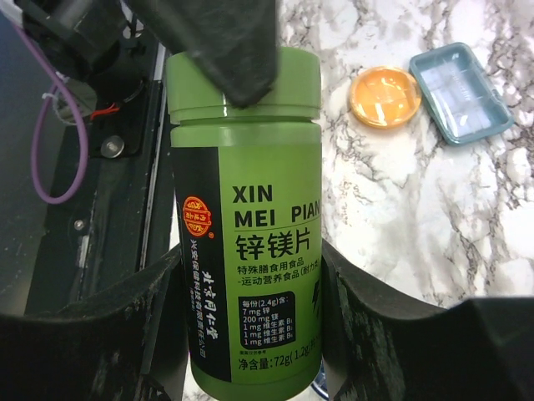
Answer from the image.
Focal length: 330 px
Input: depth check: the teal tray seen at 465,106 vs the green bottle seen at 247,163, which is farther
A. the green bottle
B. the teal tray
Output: B
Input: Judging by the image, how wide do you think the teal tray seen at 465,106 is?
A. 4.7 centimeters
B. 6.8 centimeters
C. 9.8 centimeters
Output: B
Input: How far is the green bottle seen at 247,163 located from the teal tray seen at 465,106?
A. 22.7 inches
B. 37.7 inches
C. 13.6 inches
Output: C
